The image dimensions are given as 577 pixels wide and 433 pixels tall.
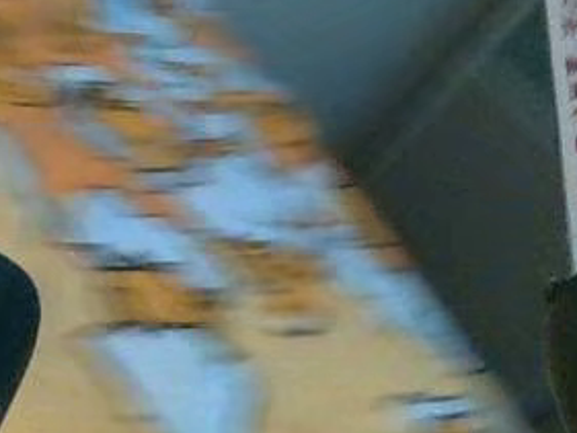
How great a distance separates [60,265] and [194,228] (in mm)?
176

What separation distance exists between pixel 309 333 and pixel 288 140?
37.8 centimetres

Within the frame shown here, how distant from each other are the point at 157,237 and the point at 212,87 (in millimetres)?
400

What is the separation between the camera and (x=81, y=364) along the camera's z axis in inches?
18.26

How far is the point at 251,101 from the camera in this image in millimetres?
1034

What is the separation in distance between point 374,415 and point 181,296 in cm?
17.6

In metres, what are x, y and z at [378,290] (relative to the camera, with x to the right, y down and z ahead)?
(0.090, 0.075, 0.854)

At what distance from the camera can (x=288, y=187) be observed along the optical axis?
2.953 ft

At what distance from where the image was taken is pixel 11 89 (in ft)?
2.139

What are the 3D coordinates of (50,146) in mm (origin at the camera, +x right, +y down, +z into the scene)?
(-181, -53, 626)

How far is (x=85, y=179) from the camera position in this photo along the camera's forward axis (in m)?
0.620

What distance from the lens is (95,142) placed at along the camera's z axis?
690 millimetres

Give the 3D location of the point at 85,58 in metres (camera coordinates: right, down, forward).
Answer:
(-0.201, -0.156, 0.818)

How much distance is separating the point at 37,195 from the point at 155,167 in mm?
180

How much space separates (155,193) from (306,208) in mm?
243

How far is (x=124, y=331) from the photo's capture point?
20.22 inches

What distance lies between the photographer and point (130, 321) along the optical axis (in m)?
0.524

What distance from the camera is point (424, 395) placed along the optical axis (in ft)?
2.379
